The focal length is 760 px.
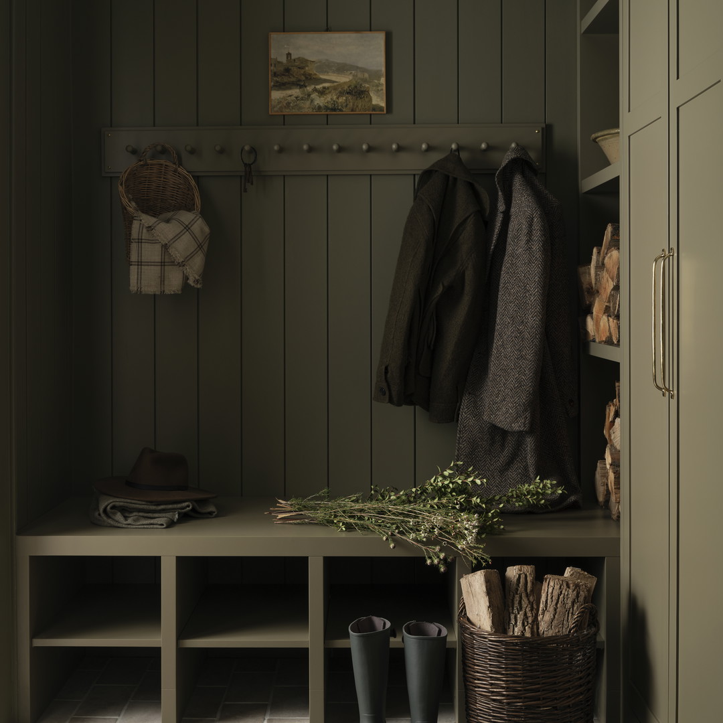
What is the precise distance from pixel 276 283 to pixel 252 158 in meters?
0.42

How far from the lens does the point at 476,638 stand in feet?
6.25

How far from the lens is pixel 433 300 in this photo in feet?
7.82

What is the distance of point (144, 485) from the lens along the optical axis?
231 centimetres

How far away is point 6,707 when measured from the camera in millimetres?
2107

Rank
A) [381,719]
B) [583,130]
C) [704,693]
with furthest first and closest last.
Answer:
[583,130]
[381,719]
[704,693]

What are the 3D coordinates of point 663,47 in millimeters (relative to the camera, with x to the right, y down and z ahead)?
(698, -724, 1755)

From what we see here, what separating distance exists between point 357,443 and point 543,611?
921 millimetres

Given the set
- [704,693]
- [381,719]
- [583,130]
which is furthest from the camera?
[583,130]

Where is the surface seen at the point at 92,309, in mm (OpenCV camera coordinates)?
(-926, -179, 2619)

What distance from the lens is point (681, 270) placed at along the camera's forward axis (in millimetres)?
1664

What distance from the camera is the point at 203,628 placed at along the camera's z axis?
7.35 ft

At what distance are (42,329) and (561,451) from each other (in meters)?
1.68

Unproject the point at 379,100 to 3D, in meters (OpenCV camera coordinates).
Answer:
(0.06, -0.88, 2.57)

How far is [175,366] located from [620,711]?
5.71ft

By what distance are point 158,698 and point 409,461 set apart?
1083 mm

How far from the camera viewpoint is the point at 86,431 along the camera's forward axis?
8.65ft

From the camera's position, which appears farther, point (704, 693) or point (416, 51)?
point (416, 51)

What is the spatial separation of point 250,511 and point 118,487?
16.2 inches

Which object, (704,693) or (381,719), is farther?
(381,719)

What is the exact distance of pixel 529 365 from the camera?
2.28 meters

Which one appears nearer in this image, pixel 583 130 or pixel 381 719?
pixel 381 719

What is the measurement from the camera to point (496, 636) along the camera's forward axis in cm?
187
